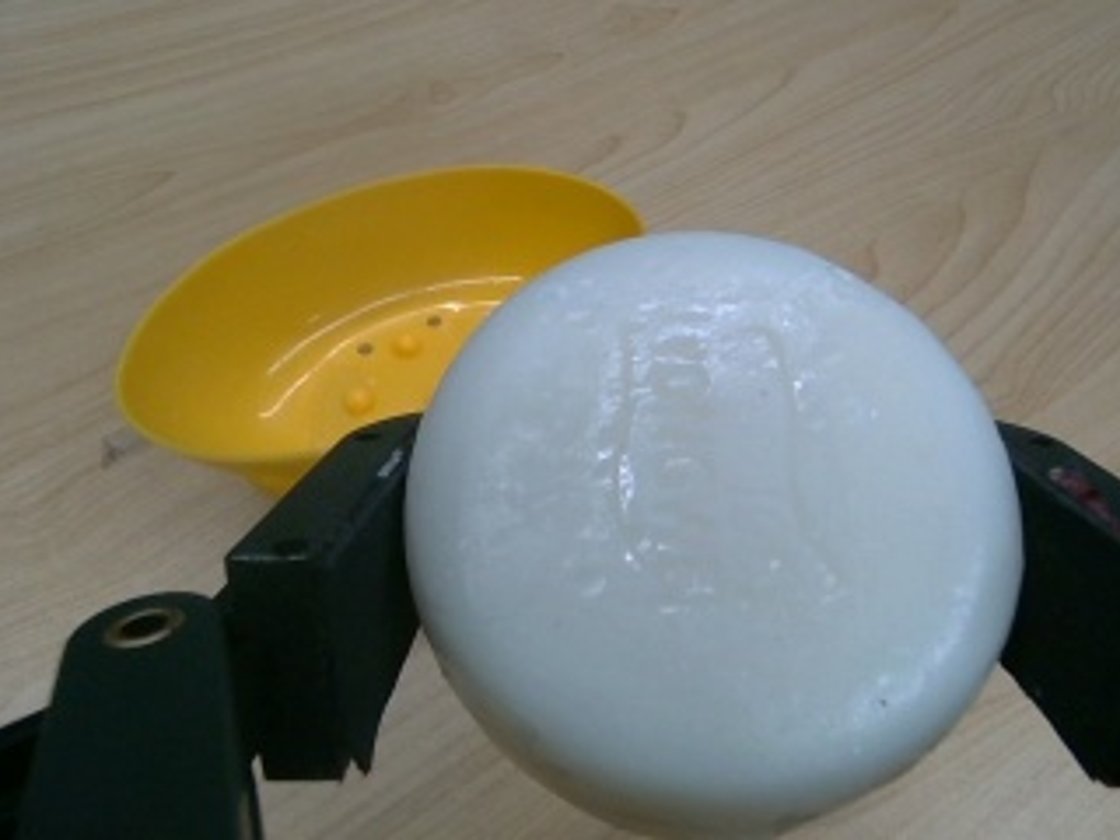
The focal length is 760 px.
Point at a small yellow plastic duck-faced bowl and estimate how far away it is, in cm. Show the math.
Position in the image: (292, 344)
Edges: (144, 433), (572, 179)
Size in the image = sqrt((572 - 144)^2 + (433 - 179)^2) = 498 px
Actual size ≈ 12.0 cm
Distance = focal length * actual size / size in the image = 760 * 12.0 / 498 = 18.3 cm
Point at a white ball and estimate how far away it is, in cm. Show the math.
Position in the image: (712, 505)
Edges: (441, 664), (977, 396)
Size in the image = sqrt((977 - 441)^2 + (664 - 396)^2) = 599 px
Actual size ≈ 6.1 cm
Distance = focal length * actual size / size in the image = 760 * 6.1 / 599 = 7.7 cm
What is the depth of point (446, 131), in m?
0.29
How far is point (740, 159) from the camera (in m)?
0.30
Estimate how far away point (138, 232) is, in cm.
25.2
